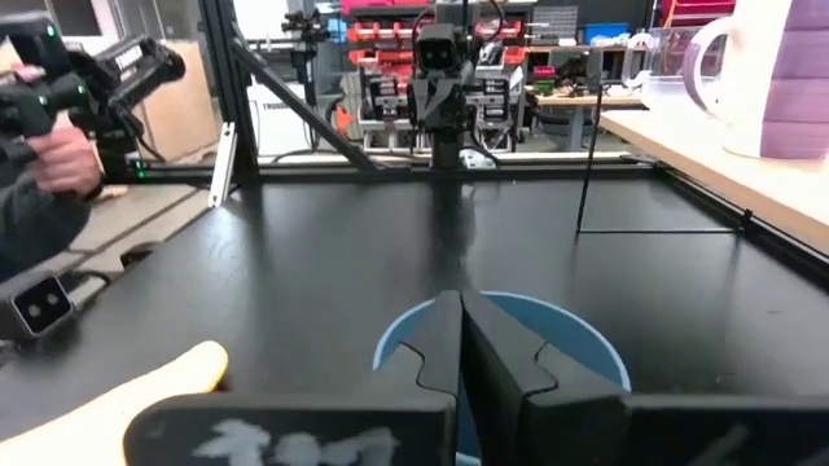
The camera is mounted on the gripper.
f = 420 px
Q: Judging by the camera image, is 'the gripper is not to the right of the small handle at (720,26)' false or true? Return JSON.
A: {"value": "true"}
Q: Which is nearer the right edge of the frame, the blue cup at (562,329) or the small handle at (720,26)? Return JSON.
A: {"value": "the small handle"}
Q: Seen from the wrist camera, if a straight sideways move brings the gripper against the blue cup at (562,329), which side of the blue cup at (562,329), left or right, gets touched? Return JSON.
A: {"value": "left"}
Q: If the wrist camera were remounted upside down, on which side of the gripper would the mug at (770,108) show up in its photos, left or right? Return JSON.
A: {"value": "left"}
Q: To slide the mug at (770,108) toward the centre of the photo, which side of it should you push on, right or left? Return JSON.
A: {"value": "right"}
